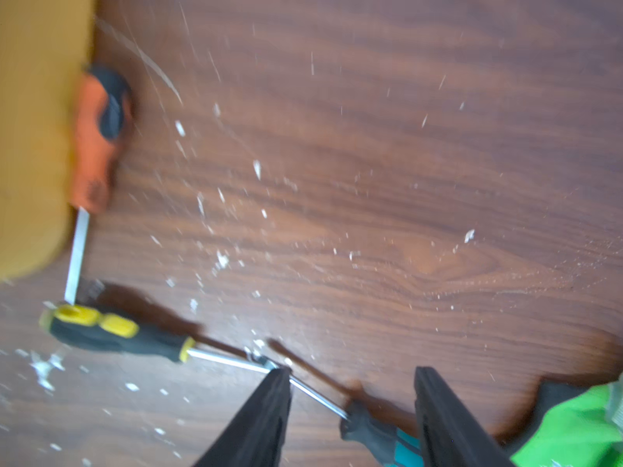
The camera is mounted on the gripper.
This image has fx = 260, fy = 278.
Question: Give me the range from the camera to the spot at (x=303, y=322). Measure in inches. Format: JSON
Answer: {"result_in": 8.1}

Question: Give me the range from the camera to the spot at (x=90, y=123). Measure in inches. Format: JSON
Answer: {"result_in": 7.0}

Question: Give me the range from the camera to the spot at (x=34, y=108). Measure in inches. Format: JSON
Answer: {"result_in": 6.2}

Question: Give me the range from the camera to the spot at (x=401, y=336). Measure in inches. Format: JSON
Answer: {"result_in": 8.0}

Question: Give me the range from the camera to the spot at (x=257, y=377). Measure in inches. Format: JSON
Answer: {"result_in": 8.2}

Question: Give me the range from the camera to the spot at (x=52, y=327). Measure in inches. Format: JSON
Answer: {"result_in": 7.3}

